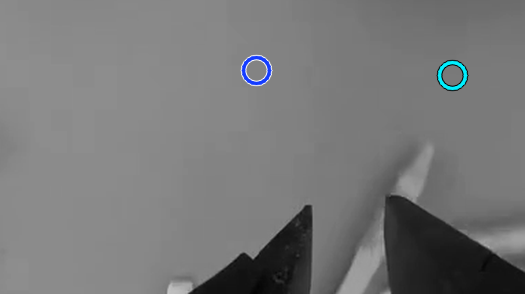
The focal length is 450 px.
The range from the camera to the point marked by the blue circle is 0.16 metres.
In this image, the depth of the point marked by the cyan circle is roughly 0.15 metres.
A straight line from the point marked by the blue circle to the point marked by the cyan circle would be 0.07 metres long.
